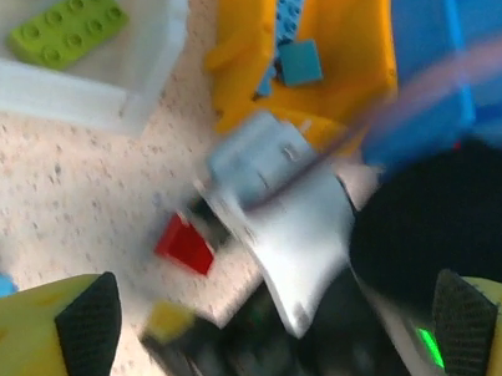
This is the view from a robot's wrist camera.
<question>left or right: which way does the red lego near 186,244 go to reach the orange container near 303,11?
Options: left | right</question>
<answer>right</answer>
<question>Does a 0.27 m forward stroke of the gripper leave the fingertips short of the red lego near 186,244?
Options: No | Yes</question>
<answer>No</answer>
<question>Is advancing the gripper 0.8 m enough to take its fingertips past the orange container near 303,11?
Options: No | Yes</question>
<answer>Yes</answer>
